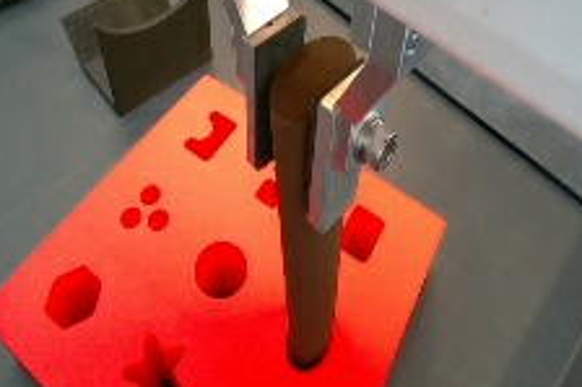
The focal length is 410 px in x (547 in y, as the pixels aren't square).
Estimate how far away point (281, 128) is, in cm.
12.4
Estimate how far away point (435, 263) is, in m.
0.343
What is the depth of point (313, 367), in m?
0.246
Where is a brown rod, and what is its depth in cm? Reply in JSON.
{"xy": [310, 255], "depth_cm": 17.0}
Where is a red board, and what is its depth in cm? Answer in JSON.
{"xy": [154, 315], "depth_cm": 25.7}
